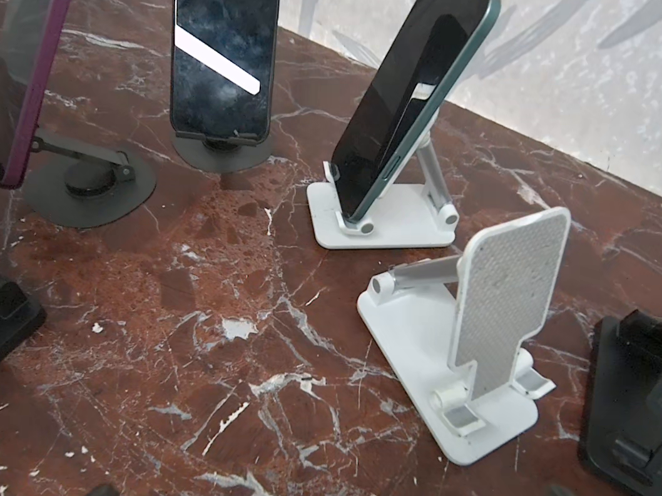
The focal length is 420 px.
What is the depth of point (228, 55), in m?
0.300
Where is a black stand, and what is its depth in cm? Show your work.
Position in the image: (91, 183)
Edge pixels: (78, 227), (97, 146)
Size in the image = sqrt((97 - 78)**2 + (227 - 146)**2) = 83 px
Real size ~ 5.4 cm
Distance from the camera = focal length * real size / size in the image = 420 * 5.4 / 83 = 27.3 cm
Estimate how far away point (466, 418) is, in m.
0.211
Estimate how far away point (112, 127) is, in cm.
35.7
